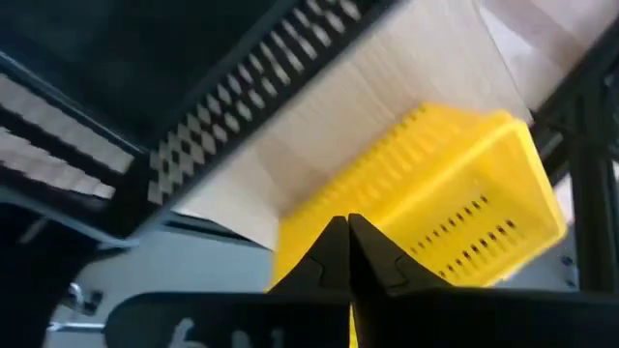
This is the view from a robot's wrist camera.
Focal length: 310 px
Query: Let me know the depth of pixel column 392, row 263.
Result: 7.1 cm
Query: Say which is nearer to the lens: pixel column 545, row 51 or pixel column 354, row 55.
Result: pixel column 354, row 55
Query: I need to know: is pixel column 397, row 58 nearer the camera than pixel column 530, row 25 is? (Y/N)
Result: Y
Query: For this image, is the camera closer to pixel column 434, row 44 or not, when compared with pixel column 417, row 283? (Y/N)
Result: N
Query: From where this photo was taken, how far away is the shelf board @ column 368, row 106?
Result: 19.4 cm
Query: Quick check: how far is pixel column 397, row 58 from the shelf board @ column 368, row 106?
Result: 3.2 cm
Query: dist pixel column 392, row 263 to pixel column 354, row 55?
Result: 13.6 cm
